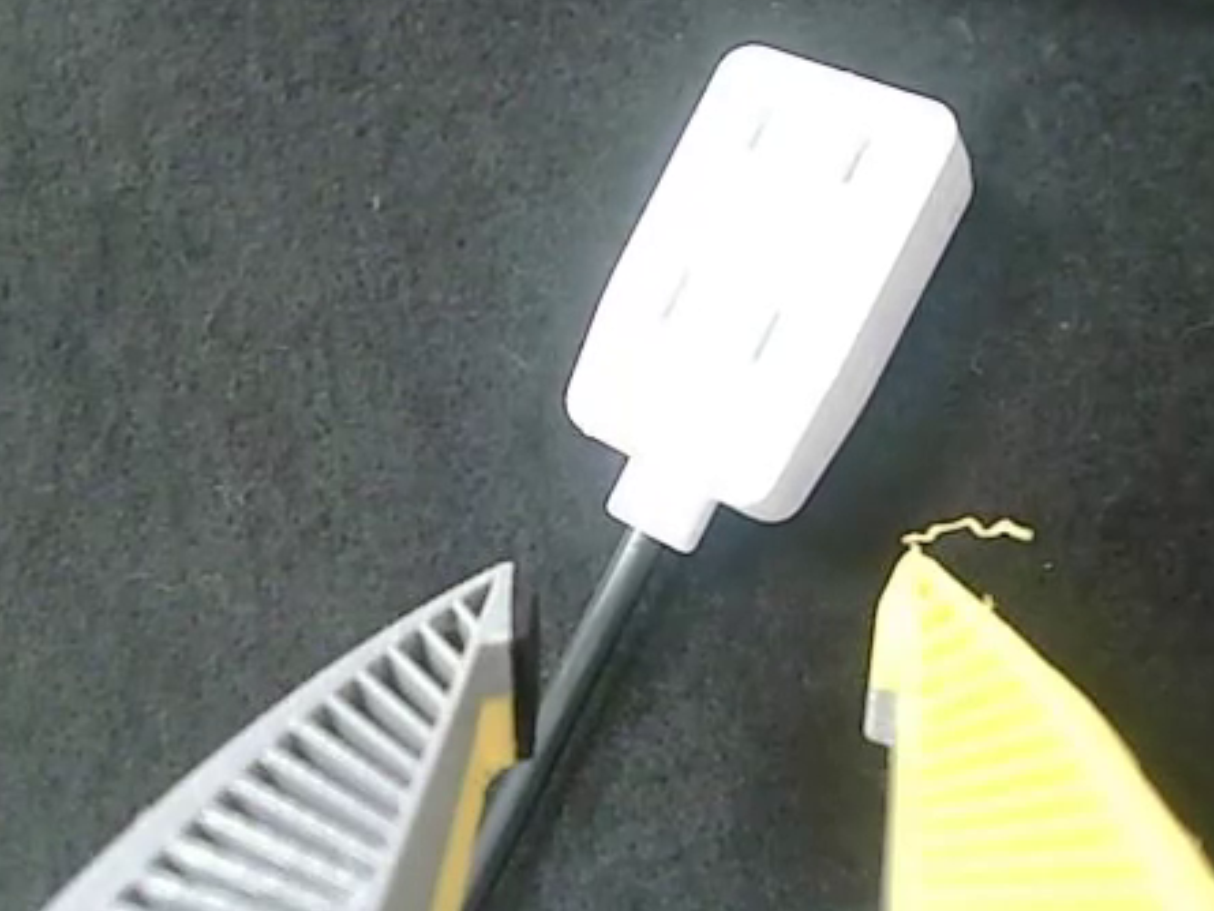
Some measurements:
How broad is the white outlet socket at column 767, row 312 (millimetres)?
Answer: about 32 mm
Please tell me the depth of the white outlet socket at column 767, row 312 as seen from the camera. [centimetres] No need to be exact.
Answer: about 14 cm
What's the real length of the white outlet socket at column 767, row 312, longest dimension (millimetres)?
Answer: about 48 mm
